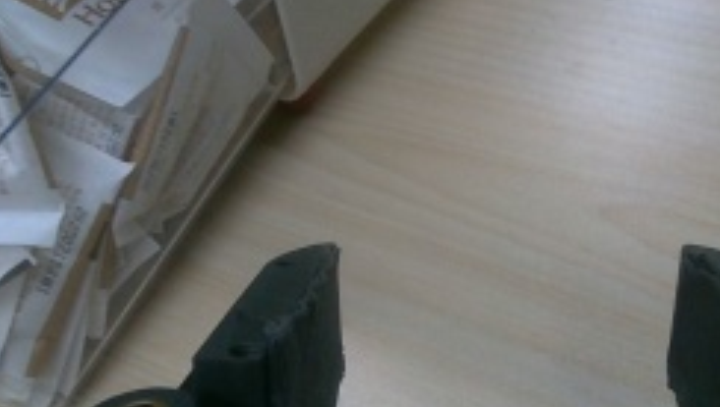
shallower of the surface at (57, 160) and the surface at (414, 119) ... the surface at (57, 160)
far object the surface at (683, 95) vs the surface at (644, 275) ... the surface at (683, 95)
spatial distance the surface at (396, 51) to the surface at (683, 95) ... 10.5cm
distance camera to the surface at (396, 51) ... 24.6cm
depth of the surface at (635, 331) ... 15.4cm
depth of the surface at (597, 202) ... 18.4cm
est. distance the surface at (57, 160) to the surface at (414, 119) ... 10.9cm
